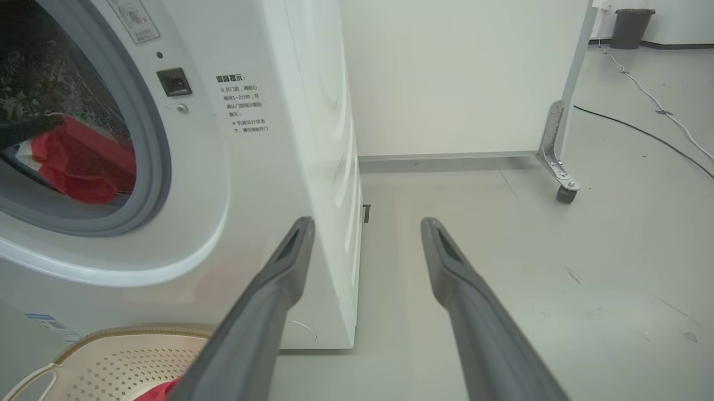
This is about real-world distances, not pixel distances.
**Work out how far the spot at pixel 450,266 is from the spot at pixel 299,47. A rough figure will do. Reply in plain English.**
In the real scene, the spot at pixel 450,266 and the spot at pixel 299,47 are separated by 233 millimeters, point to point.

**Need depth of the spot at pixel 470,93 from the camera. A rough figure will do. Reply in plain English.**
The distance between the lens and the spot at pixel 470,93 is 710 millimeters.

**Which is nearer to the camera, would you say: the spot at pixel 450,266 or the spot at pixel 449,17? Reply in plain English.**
For the spot at pixel 450,266 versus the spot at pixel 449,17, closer to the camera is the spot at pixel 450,266.

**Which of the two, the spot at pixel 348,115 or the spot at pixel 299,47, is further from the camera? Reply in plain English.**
Given the spot at pixel 348,115 and the spot at pixel 299,47, the farther one from the lens is the spot at pixel 348,115.

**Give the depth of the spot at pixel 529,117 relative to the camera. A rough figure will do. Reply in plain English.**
From where the picture was taken, the spot at pixel 529,117 is about 737 millimeters away.

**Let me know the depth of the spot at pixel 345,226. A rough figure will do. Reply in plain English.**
From the viewpoint of this photo, the spot at pixel 345,226 is 433 millimeters away.

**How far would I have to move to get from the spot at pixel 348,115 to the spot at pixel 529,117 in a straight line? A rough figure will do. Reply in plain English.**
The direct distance between the spot at pixel 348,115 and the spot at pixel 529,117 works out to 522 millimeters.

